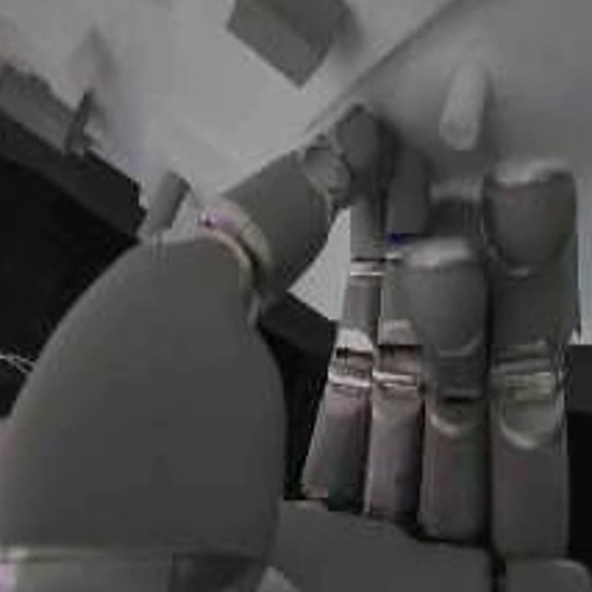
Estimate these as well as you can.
Input: Estimate the true distance between pixel (585, 234) and pixel (587, 145). (Unit: cm)
Output: Approximately 3.8 cm.
Input: Checking: how far is pixel (587, 145) from my camera right now, in cm?
Output: The camera is 7.8 cm from pixel (587, 145).
Input: Could you tell me how far apart pixel (198, 168) and pixel (482, 26) really are, in cm?
Output: Around 15.3 cm.
Input: How much is the distance from pixel (59, 123) to pixel (332, 6), in cm?
Output: I'd say 18.9 cm.
Input: How far is pixel (198, 168) beyond pixel (482, 26) as seen from the camera, in cm?
Output: That's about 12.1 cm.
Input: I want to know how far pixel (468, 134) is from the camera. (Unit: cm)
Output: Looks like 7.8 cm.
